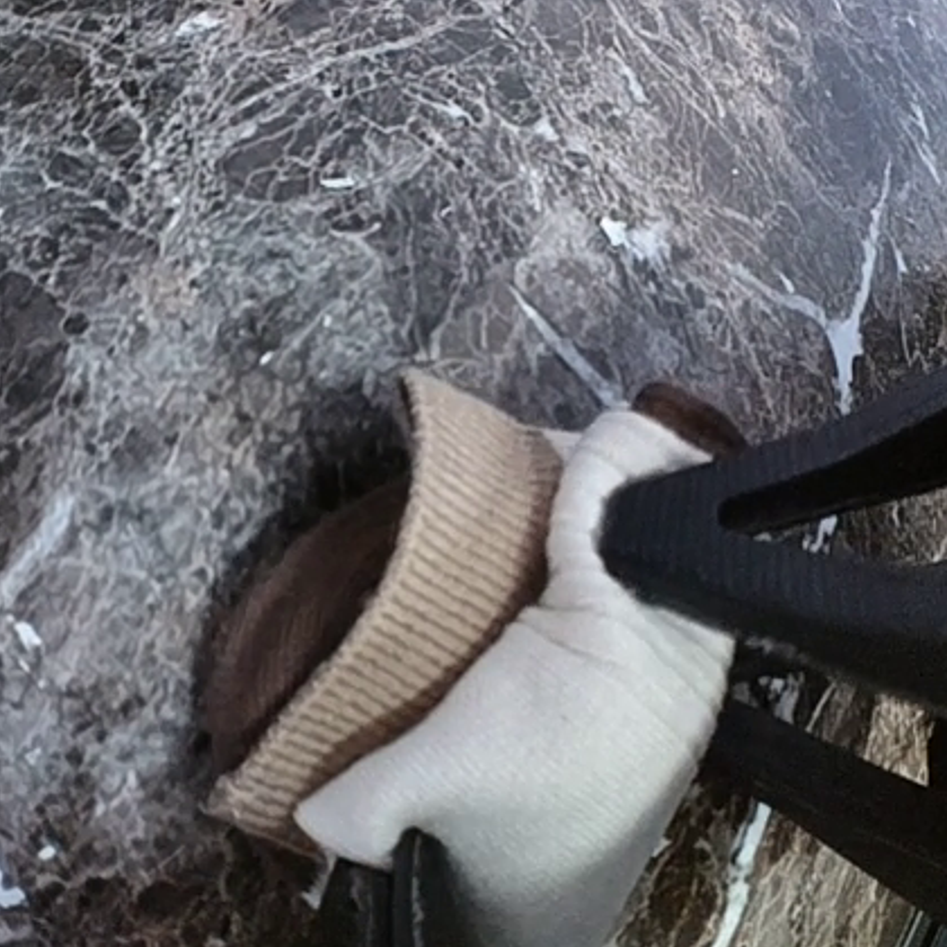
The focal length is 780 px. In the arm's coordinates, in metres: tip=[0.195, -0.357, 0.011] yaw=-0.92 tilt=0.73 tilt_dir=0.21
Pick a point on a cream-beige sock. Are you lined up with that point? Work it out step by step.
Cream-beige sock: pixel (573, 709)
Where the gripper would land if lowered straight down: (362, 848)
Gap right in the image ≈ 0.016 m
Gap up in the image ≈ 0.021 m
Image right, in the arm's axes = (cos(yaw), sin(yaw)) = (cos(-0.92), sin(-0.92)) = (0.606, -0.796)
Image up, in the arm's axes = (-sin(yaw), cos(yaw)) = (0.796, 0.606)
Move = gap right × image right + gap up × image up = 0.016 × (0.606, -0.796) + 0.021 × (0.796, 0.606) = (0.026, 0.000) m
Target = tip + move = (0.195, -0.357) + (0.026, 0.000) = (0.221, -0.357) m
Length of the move = √(0.026² + 0.000²) = 0.026 m
Lined up (within 0.02 m)? 0.026 ≥ 0.02, so no
